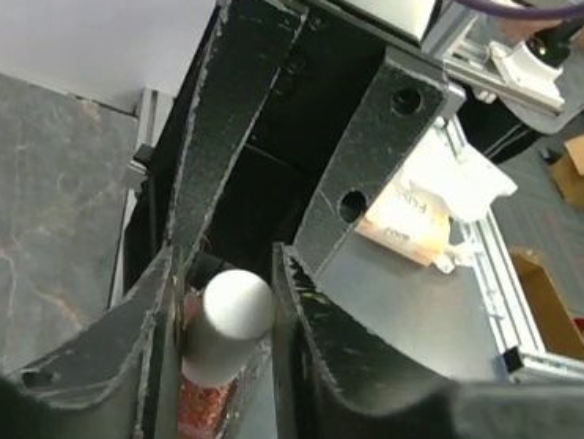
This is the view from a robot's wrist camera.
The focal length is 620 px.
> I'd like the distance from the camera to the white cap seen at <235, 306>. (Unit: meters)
It's 0.105 metres away.
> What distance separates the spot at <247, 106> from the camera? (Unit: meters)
About 0.167 metres from the camera.
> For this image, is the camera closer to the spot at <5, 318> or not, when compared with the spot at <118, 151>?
Yes
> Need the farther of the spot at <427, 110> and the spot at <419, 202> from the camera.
Looks like the spot at <419, 202>.
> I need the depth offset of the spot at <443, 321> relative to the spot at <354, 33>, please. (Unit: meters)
by 0.626 metres
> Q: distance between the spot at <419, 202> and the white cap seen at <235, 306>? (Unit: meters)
Approximately 0.730 metres.
